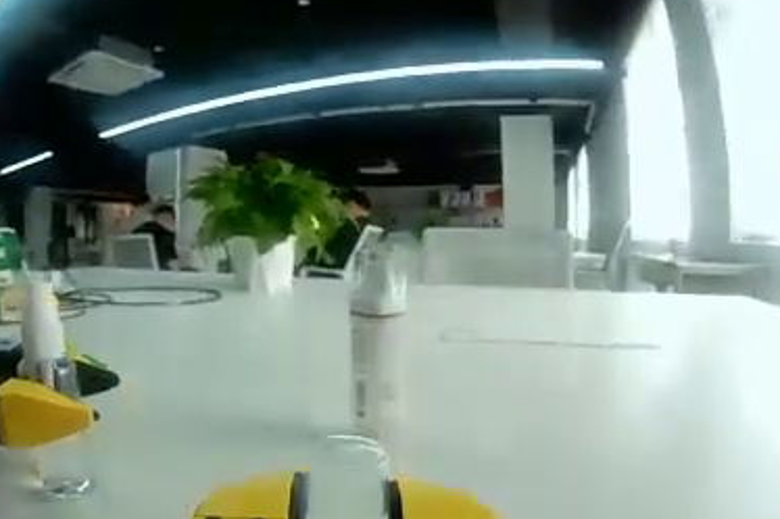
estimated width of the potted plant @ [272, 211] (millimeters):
242
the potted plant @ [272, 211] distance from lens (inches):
36.2
